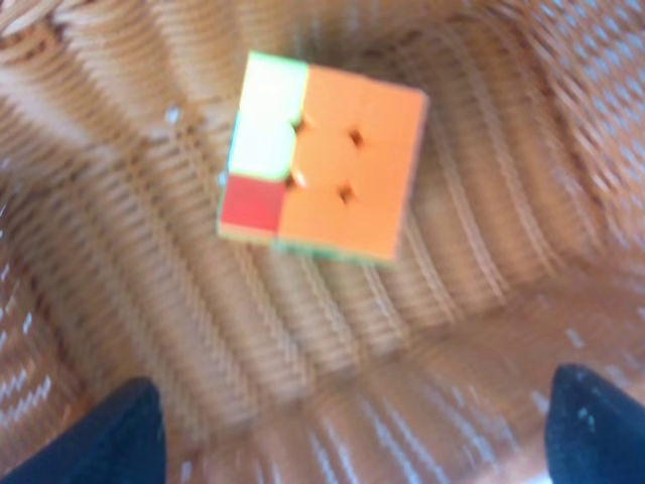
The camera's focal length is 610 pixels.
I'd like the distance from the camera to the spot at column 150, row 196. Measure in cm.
Maybe 24.0 cm.
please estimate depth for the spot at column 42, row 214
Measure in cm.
It's roughly 23.5 cm from the lens.
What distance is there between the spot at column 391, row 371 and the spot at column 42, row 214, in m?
They're about 0.147 m apart.
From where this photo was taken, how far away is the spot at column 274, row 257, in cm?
About 24.7 cm from the camera.
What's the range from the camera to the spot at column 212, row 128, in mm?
240 mm from the camera.
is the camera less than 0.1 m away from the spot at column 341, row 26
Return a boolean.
False
